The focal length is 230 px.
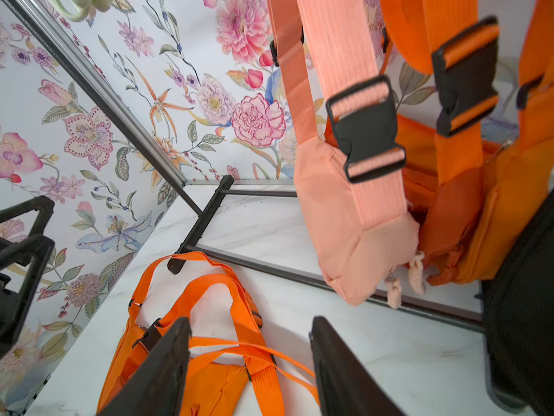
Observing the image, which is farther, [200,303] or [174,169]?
[174,169]

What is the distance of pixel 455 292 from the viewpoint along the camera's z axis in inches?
13.68

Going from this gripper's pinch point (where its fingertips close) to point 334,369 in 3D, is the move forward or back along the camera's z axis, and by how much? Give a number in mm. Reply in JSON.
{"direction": "back", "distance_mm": 19}

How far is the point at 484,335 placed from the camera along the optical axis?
31.3 cm

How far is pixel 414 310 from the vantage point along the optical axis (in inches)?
13.56

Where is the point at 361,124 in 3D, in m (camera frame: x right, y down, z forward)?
(0.059, -0.057, 0.174)

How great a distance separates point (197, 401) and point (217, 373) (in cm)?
4.4

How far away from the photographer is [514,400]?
26.3 centimetres

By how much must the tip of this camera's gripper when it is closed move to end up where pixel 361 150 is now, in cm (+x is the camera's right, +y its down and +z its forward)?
(7.3, -8.8, 8.4)

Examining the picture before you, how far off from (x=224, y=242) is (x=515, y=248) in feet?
1.582

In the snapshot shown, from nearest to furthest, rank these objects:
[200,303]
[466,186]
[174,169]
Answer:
1. [466,186]
2. [200,303]
3. [174,169]

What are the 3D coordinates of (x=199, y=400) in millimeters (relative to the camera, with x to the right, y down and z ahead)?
(-121, 275, 354)

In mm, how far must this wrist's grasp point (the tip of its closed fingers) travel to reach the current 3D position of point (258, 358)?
292

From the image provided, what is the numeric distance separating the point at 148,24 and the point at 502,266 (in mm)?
676

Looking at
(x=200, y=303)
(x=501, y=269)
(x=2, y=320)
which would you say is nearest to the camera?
(x=2, y=320)

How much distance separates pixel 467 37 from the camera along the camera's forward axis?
0.521 feet

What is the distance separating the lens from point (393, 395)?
12.04 inches

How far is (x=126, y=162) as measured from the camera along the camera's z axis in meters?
0.708

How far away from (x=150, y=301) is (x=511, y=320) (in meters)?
0.613

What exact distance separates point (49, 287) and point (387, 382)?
31.27 inches

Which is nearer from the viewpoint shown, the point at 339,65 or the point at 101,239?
the point at 339,65

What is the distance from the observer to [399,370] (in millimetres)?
317

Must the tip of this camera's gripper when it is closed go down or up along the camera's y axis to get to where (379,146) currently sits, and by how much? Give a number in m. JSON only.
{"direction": "up", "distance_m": 0.090}

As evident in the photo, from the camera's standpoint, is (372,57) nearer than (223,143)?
Yes

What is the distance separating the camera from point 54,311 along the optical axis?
580 mm

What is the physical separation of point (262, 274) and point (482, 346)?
316 mm

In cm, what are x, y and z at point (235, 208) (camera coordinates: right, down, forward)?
(-11.8, 0.1, 63.2)
